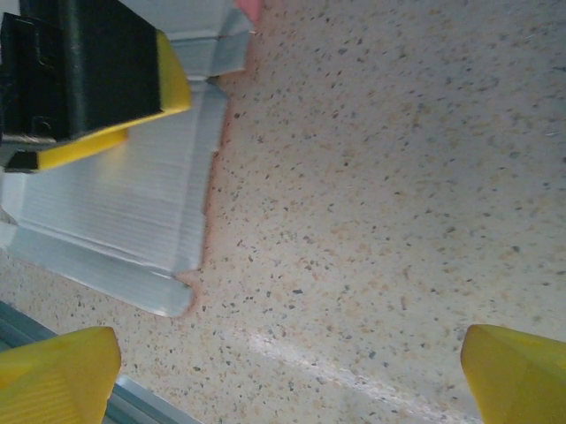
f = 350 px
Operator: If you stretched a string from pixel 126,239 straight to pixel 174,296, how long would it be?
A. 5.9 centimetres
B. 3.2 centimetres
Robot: A
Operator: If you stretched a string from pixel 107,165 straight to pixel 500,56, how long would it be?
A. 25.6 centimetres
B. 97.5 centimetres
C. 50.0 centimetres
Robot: A
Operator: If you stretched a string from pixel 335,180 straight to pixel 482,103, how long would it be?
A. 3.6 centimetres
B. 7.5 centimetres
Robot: B
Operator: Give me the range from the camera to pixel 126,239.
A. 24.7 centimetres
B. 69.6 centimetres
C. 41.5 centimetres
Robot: A
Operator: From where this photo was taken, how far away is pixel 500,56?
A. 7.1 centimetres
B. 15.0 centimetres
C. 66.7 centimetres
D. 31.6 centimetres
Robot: B
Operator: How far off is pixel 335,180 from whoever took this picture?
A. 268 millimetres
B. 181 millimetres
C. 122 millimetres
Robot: B
